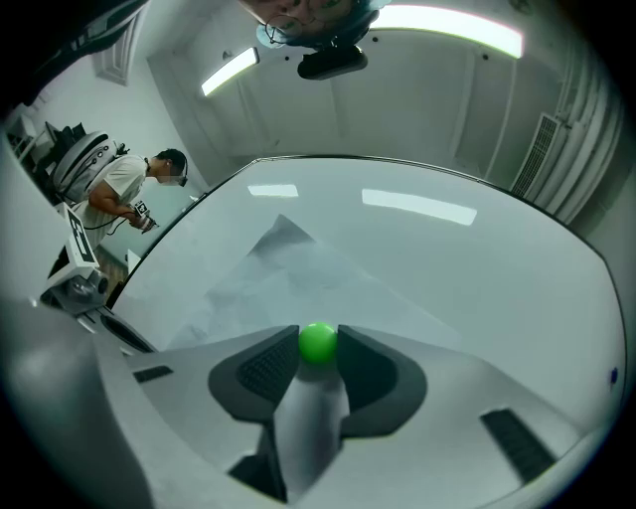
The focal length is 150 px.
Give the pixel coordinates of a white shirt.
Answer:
(125, 183)

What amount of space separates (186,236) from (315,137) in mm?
2164

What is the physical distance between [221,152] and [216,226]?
3469 millimetres

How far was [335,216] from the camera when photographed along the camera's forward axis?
19.0 centimetres

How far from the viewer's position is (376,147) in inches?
59.66

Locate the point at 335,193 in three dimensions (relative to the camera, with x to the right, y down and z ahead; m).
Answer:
(0.024, -0.095, 0.225)

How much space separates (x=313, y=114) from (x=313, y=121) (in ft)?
0.300

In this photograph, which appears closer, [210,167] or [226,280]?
[226,280]

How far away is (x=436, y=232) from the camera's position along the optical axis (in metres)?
0.146

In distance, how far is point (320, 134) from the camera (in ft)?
5.515

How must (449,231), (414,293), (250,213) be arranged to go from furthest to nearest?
(250,213), (449,231), (414,293)

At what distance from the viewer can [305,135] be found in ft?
5.801

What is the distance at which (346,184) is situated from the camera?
0.781 ft

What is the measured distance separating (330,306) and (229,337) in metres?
0.101

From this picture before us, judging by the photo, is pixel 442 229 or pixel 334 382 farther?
pixel 442 229

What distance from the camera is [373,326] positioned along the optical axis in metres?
0.105

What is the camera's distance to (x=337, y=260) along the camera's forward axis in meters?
0.147

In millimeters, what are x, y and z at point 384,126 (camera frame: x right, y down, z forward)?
(710, -1408, 1285)
